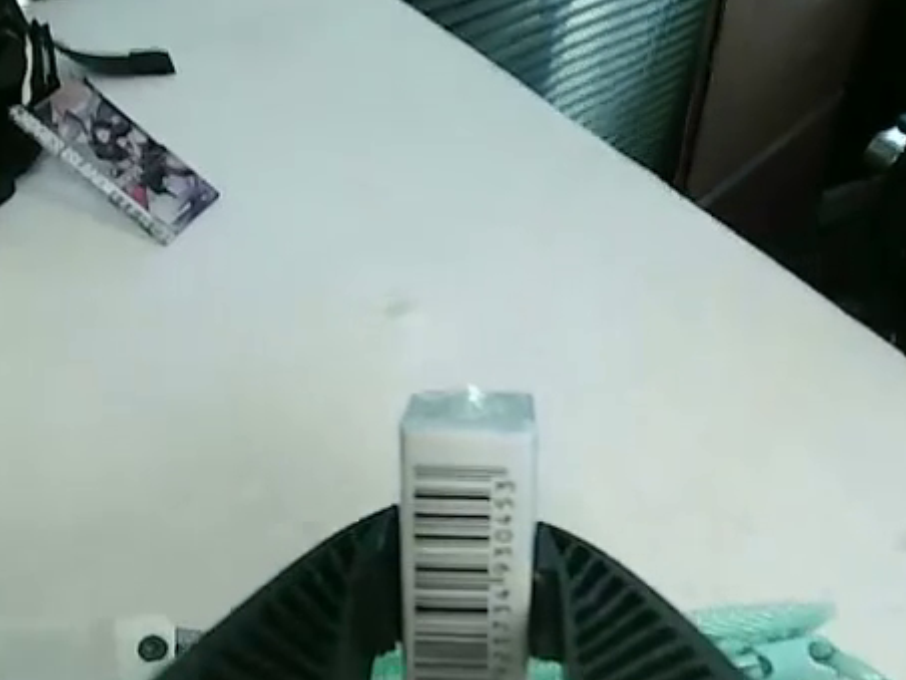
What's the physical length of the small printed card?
~0.094 m

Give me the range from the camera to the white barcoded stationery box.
~0.125 m

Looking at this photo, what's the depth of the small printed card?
~0.473 m

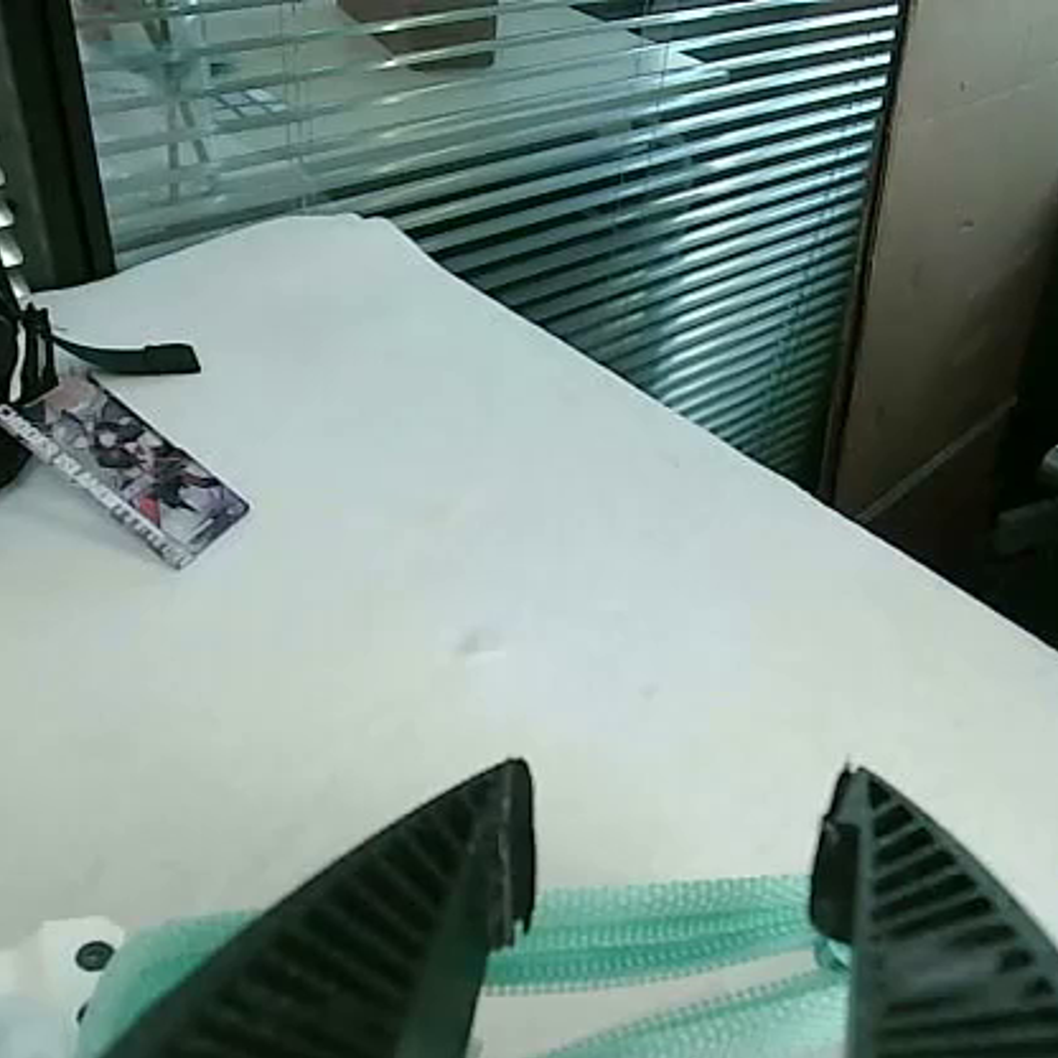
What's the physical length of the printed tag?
~0.091 m

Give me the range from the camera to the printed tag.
~0.482 m

